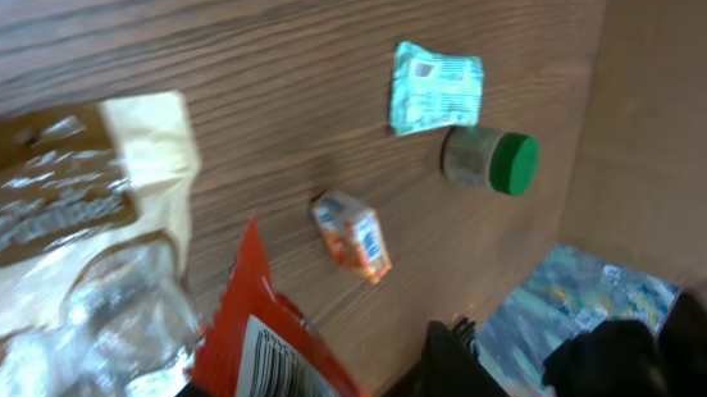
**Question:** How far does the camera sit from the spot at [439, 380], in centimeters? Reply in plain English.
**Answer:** In camera coordinates, the spot at [439, 380] has a depth of 6.8 cm.

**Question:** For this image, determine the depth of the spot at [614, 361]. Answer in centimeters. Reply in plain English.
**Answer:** The spot at [614, 361] has a depth from the camera of 15.0 cm.

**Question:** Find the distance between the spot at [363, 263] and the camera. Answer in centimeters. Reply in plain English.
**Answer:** Along the camera's viewing axis, the spot at [363, 263] is 34.2 cm out.

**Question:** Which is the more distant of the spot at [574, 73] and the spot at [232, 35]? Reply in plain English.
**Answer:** Of the spot at [574, 73] and the spot at [232, 35], the one farther from the camera is the spot at [574, 73].

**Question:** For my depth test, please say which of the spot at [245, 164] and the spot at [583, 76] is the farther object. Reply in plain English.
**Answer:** From the camera's viewpoint, the farther of the spot at [245, 164] and the spot at [583, 76] is the spot at [583, 76].

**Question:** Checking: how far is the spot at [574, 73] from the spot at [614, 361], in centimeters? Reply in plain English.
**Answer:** The straight-line distance between the spot at [574, 73] and the spot at [614, 361] is 69.9 cm.

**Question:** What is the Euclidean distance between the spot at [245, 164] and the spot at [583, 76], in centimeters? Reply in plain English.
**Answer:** The spot at [245, 164] and the spot at [583, 76] sit about 71.2 cm from each other.

